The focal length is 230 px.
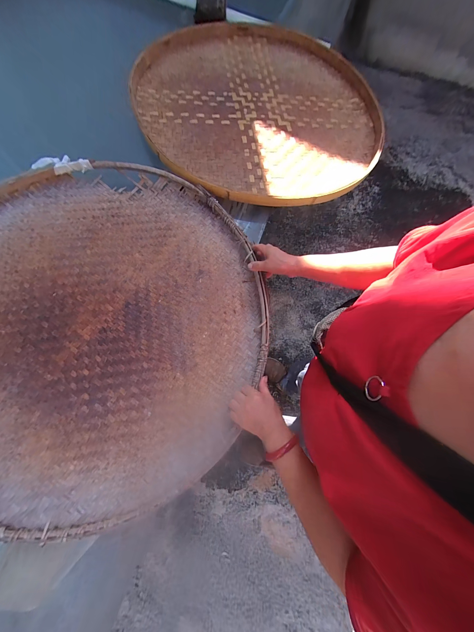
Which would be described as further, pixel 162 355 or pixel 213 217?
pixel 213 217

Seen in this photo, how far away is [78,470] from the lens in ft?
1.52

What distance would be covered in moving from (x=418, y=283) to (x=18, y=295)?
2.510 ft

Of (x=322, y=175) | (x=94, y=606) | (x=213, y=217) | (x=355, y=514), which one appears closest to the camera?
(x=355, y=514)

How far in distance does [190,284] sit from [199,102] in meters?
0.69

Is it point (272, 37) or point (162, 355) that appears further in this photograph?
point (272, 37)

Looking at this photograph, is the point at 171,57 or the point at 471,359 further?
the point at 171,57

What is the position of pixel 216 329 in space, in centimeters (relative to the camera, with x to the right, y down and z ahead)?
(-5.0, 3.4, 58.2)

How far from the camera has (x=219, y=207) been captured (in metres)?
0.63

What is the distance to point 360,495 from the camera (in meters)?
0.21

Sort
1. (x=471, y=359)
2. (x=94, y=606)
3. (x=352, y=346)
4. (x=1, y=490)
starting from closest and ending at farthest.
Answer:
(x=471, y=359)
(x=352, y=346)
(x=1, y=490)
(x=94, y=606)

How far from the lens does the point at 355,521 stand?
0.699ft

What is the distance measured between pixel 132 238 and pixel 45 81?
60.94 inches

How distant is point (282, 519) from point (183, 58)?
75.80 inches

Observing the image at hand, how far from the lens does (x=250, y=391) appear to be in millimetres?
484

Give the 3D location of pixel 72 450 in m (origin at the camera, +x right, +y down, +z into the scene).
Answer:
(-0.330, 0.271, 0.471)

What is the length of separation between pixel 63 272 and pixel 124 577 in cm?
127.6

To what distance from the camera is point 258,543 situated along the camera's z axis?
105.6 cm

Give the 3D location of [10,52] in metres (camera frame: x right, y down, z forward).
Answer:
(-1.136, -1.321, 1.173)

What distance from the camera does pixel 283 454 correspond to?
40.3 centimetres

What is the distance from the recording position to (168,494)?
17.72 inches

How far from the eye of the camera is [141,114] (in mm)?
749

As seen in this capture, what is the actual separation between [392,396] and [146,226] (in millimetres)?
656
